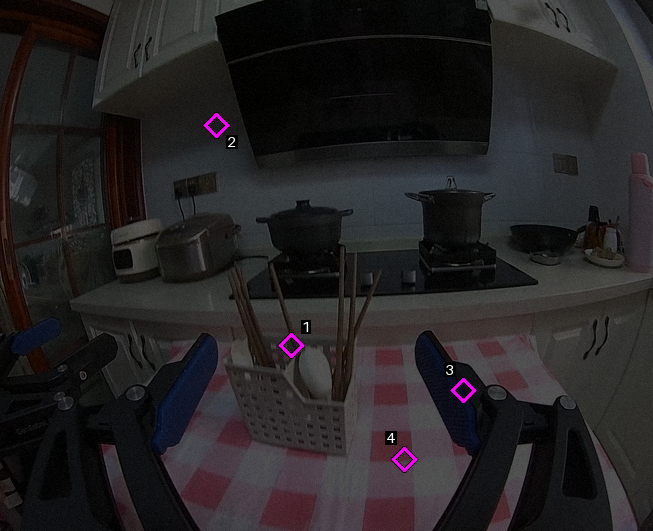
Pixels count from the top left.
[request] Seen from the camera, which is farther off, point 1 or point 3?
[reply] Point 1 sits farther back.
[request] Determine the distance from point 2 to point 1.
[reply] Just about 44.6 in.
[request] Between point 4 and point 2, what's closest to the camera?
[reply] Point 4, I think.
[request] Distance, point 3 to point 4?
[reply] Just about 11.6 in.
